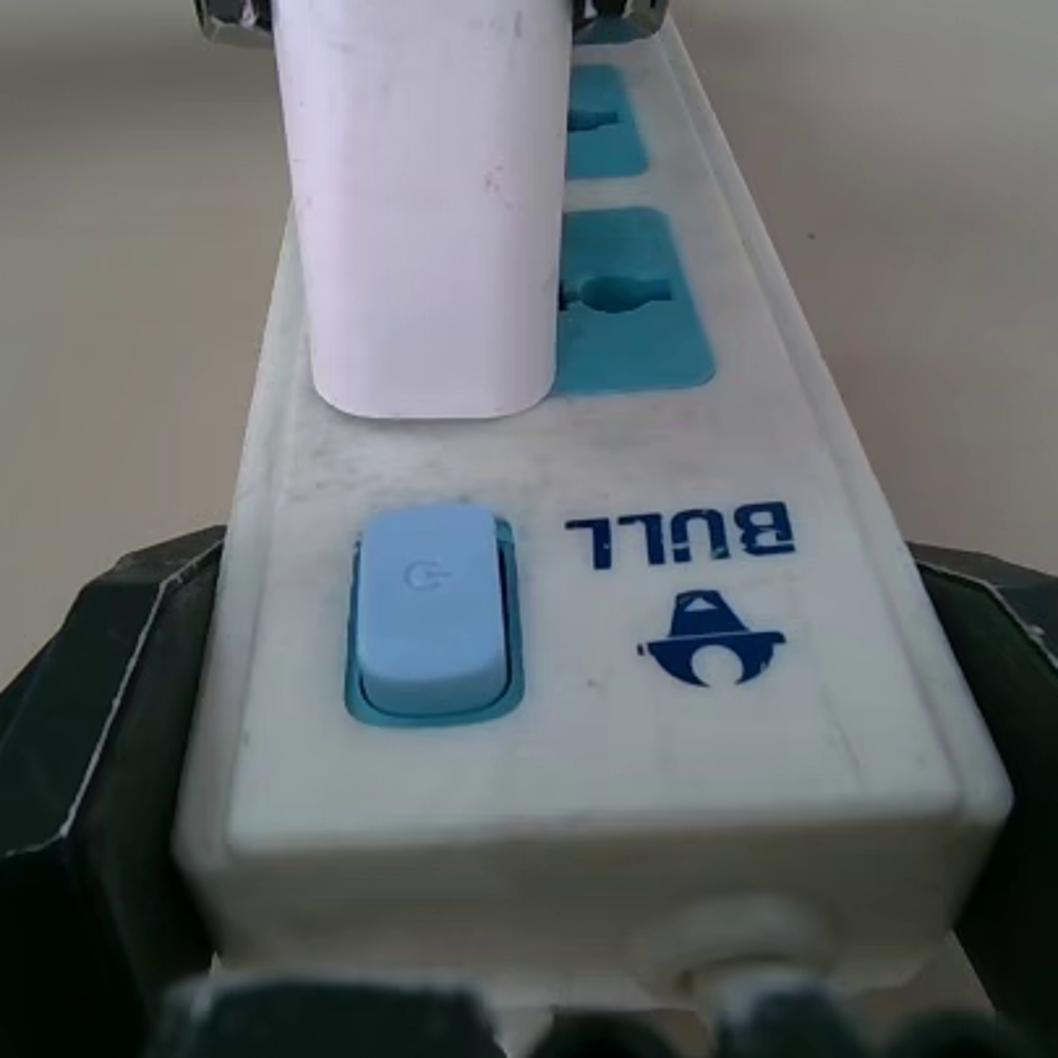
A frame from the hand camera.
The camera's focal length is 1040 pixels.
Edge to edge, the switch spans 1.1 cm.
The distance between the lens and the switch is 7.4 cm.
